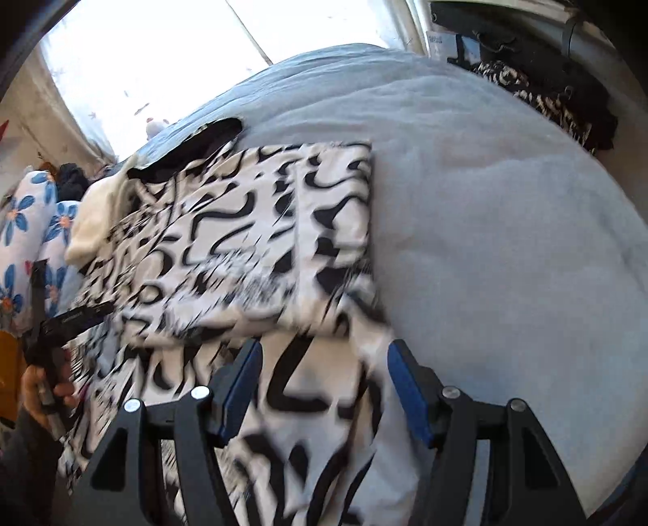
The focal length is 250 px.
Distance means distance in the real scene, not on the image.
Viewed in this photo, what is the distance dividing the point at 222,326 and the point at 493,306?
20.9cm

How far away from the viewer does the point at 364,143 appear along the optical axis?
285 millimetres

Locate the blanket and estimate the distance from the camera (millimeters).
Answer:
(506,226), 174 millimeters

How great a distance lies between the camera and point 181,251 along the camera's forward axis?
0.28 metres

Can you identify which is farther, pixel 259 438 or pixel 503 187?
pixel 503 187

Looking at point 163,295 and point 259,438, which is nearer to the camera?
point 259,438

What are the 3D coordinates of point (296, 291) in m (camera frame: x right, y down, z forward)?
(-0.022, 0.009, 0.187)

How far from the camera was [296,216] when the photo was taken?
244 mm

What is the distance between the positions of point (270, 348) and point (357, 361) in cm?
6.9

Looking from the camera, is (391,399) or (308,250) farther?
(308,250)

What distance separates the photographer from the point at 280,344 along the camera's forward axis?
17.9 centimetres

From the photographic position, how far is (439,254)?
0.19 meters

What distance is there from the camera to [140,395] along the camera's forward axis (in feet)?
0.59

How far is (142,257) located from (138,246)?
0.06 metres

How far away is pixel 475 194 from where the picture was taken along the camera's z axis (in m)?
0.20

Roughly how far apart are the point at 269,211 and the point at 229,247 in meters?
0.06

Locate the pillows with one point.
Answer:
(28, 226)

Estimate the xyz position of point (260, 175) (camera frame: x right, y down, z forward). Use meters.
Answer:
(-0.091, -0.146, 0.319)

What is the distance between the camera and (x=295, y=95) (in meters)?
0.47
